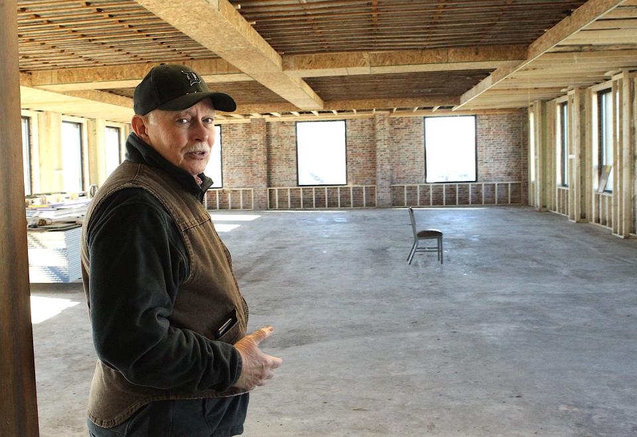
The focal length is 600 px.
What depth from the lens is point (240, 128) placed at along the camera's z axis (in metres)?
21.7

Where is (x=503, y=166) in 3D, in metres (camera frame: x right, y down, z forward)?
(6.33, -1.79, 20.50)

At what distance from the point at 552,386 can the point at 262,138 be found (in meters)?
18.2

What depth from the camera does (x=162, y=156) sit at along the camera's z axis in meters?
1.62

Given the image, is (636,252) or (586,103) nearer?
(636,252)

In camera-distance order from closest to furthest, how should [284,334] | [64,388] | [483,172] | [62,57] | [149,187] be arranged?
[149,187], [64,388], [284,334], [62,57], [483,172]

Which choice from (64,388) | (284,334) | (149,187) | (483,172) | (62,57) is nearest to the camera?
(149,187)

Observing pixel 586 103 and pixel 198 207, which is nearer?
pixel 198 207

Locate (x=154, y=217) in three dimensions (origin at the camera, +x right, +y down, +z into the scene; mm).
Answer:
(-381, -2, 1395)

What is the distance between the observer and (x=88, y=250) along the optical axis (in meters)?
1.50

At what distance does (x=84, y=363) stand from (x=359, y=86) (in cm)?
1056

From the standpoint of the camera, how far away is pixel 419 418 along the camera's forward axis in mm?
3713

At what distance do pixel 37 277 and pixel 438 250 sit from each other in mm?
5891

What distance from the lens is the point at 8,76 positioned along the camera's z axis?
1.56m

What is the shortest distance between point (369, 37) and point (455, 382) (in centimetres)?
547

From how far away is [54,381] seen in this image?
4605 mm

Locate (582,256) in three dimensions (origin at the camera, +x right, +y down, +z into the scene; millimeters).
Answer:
(4160, 607, 9445)

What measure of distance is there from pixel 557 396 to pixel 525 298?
2956 mm

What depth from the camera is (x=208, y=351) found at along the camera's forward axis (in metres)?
1.43

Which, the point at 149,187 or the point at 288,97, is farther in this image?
the point at 288,97

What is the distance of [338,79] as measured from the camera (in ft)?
42.6

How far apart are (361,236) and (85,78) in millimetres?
6252

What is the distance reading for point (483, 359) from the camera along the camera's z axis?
478 centimetres
